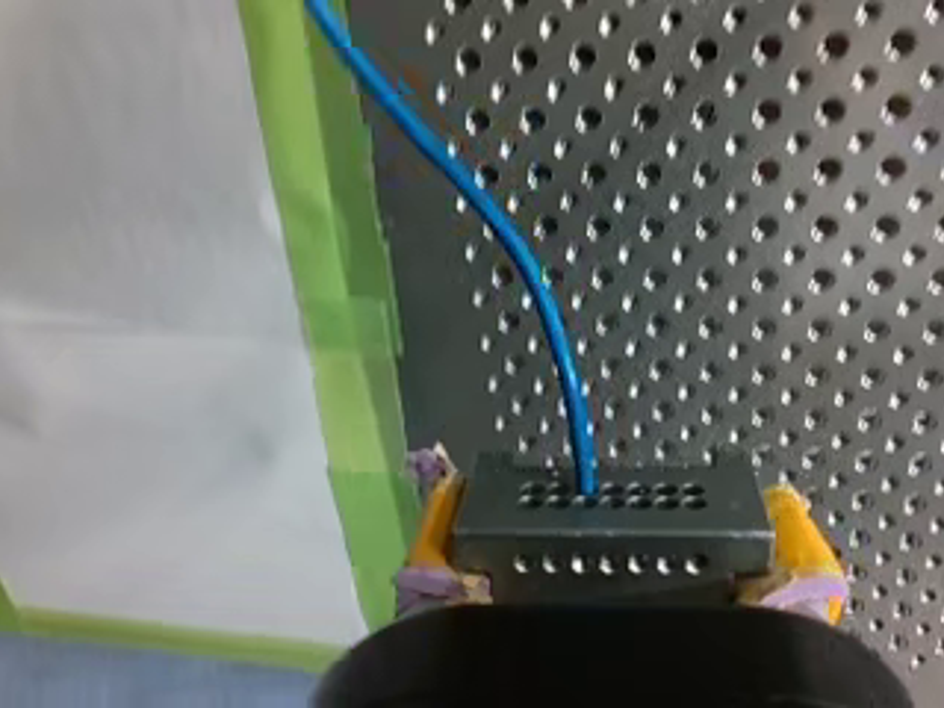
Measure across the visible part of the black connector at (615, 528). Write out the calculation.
Real span ≈ 4.2 cm
Opposite edges: (455, 528), (768, 528)
Apparent span = 768 − 455 = 313 px
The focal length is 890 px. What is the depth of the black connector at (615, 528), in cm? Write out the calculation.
Distance from the camera = focal length × real span / apparent span = 890 × 4.2 / 313 = 11.9 cm
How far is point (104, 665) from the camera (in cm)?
58.7
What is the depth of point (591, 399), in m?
0.364
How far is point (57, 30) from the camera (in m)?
0.332
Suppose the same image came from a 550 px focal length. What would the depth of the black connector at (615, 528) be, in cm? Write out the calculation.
Distance from the camera = focal length × real span / apparent span = 550 × 4.2 / 313 = 7.4 cm
